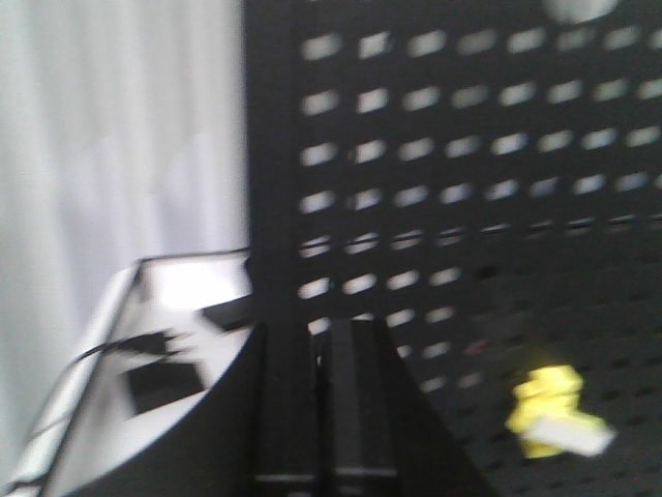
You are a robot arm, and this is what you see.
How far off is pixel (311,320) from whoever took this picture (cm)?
about 20 cm
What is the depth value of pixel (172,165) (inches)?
about 33 in
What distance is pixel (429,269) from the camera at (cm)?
about 19 cm
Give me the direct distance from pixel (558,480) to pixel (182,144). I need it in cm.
about 73 cm
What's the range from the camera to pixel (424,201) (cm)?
about 18 cm
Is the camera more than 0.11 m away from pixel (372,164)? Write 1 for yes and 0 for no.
1
